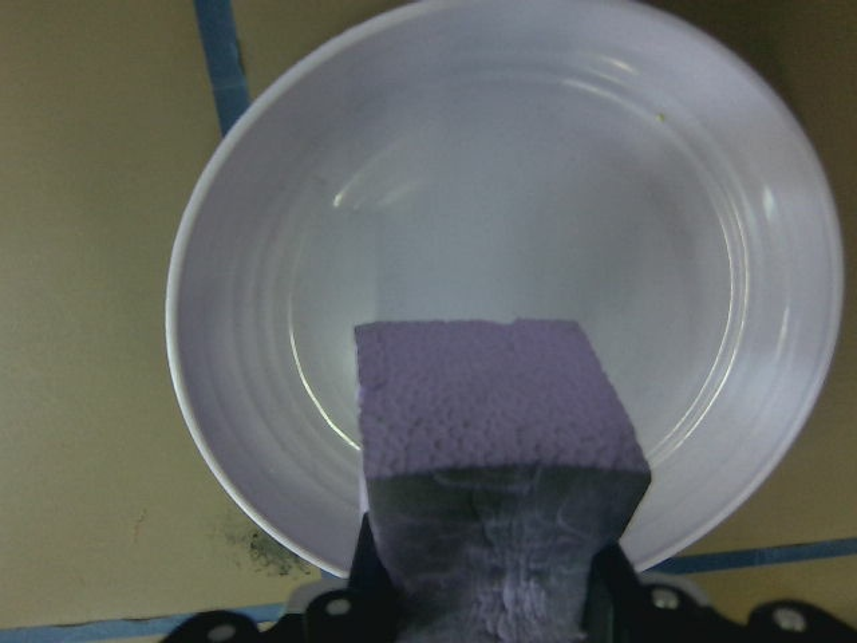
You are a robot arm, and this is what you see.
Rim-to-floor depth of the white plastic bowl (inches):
1
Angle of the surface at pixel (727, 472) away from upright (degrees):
37
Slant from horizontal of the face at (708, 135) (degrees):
42
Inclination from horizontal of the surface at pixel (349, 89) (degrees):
47
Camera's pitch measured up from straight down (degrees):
24
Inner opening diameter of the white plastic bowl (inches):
7
